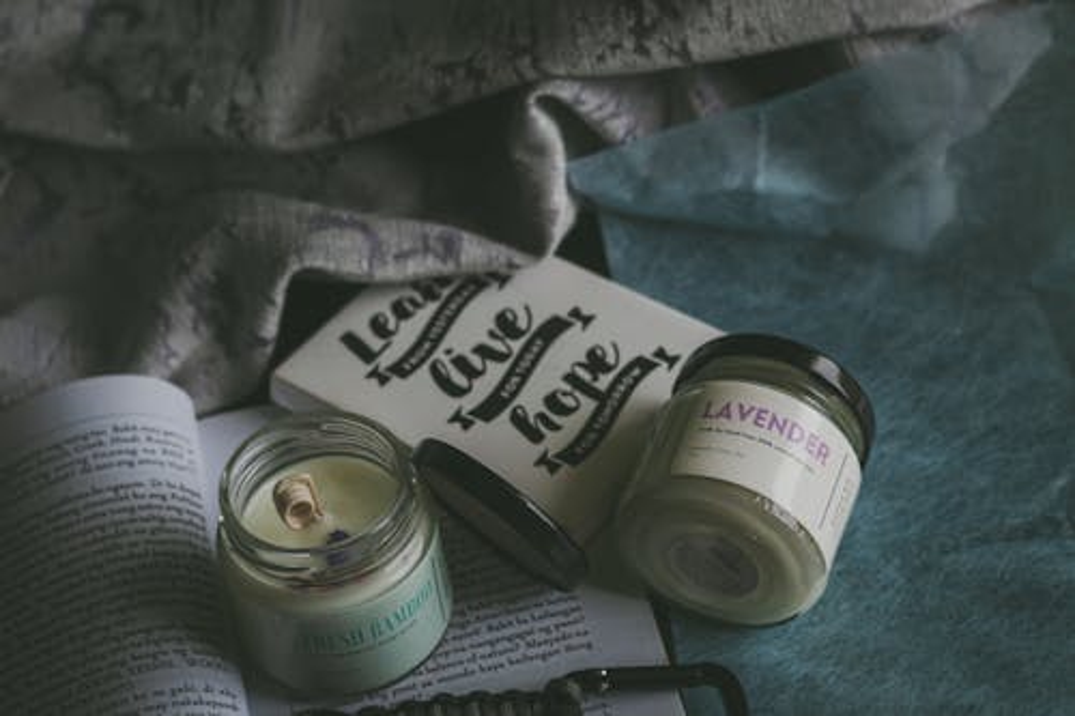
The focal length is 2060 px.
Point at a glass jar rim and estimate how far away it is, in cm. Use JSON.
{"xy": [302, 450], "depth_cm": 65.0}
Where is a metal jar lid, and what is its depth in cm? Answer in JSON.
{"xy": [787, 358], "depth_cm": 64.2}
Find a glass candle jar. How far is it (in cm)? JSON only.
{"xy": [747, 480], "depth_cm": 62.0}
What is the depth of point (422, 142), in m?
0.78
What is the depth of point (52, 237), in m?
0.76
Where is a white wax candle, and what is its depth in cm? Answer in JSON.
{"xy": [336, 499], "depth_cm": 64.2}
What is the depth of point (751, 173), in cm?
76.2
